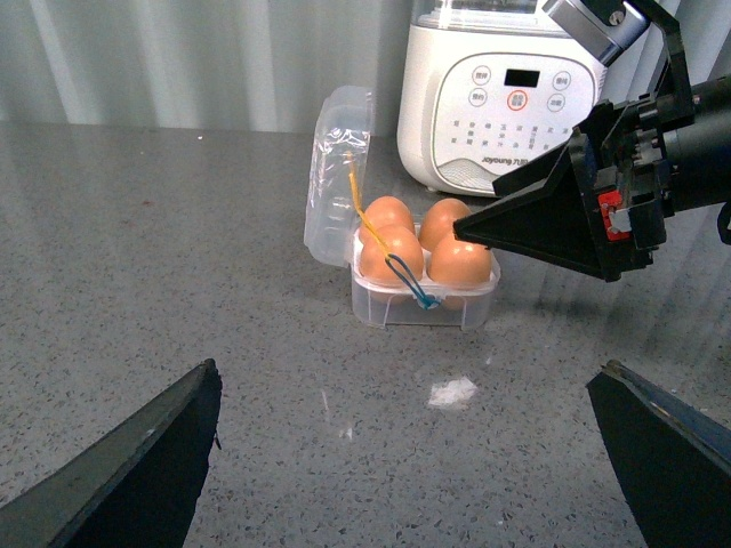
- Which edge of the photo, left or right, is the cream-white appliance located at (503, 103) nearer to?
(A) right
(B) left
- A
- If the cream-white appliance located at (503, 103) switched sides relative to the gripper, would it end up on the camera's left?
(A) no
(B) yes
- B
